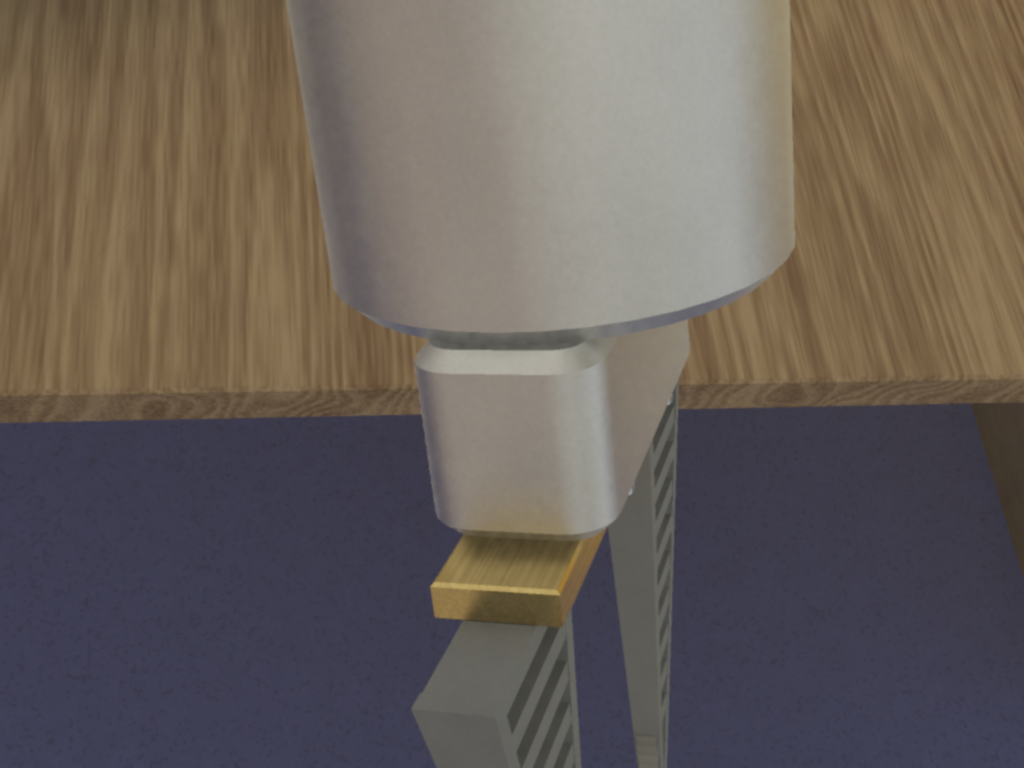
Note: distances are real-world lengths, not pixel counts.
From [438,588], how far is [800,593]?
124.6cm

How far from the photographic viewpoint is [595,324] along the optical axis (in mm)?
174

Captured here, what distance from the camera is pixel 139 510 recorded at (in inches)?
51.15

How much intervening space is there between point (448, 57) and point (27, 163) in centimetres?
50.8

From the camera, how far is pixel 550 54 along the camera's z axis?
16.0 centimetres

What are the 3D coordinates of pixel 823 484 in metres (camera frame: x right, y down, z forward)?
(0.345, 0.111, 1.438)

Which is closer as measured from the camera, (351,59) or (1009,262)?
(351,59)

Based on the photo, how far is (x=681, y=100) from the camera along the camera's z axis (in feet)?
0.545

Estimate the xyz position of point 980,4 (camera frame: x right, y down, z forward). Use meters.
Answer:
(0.279, -0.226, 0.774)

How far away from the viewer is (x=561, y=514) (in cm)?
18.2

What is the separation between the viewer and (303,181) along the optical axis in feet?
2.082

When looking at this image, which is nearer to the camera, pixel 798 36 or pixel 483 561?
pixel 483 561

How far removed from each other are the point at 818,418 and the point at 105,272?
3.404 ft

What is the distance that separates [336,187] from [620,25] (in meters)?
0.048

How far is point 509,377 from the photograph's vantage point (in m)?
0.176

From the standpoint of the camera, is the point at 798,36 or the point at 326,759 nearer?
the point at 798,36

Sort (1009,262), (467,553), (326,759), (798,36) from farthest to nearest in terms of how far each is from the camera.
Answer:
1. (326,759)
2. (798,36)
3. (1009,262)
4. (467,553)

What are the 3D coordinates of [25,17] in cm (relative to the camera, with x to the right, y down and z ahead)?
(-24.6, -18.5, 65.6)

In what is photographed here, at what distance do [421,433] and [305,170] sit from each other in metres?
0.768

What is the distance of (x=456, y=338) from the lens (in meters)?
0.180

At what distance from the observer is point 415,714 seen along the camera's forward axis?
16.4cm

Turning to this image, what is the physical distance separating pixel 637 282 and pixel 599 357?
12mm

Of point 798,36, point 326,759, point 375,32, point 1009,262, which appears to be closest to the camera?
point 375,32
